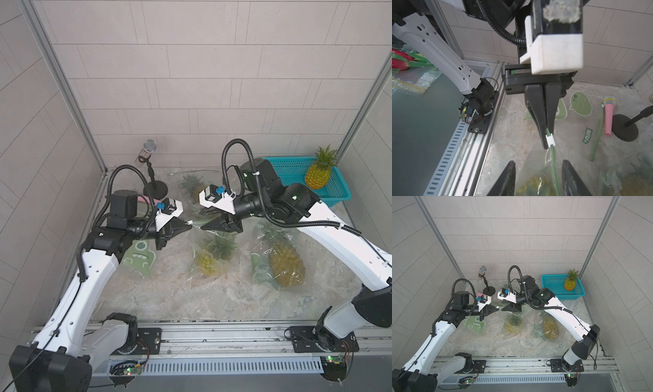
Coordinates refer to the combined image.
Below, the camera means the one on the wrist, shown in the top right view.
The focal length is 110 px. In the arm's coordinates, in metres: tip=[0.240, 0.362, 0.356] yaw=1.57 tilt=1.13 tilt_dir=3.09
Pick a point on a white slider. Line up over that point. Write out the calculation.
White slider: at (550, 140)
Going straight down, the gripper lands at: (526, 188)
Offset right in the image ≈ 0.017 m
Offset up in the image ≈ 0.030 m
Image right, in the arm's axes = (cos(yaw), sin(yaw)) = (cos(1.57), sin(1.57)) = (0.001, 1.000)
Image up, in the arm's axes = (-sin(yaw), cos(yaw)) = (-1.000, 0.001)
Move = offset right · image right + offset up · image up = 0.017 · (0.001, 1.000) + 0.030 · (-1.000, 0.001) = (-0.030, 0.017) m
New position = tip + move = (0.240, 0.362) + (-0.030, 0.017) = (0.210, 0.379) m
Distance to move = √((-0.030)² + 0.017²) = 0.034 m
Lined up before moving (within 0.02 m)? 0.034 ≥ 0.02, so no
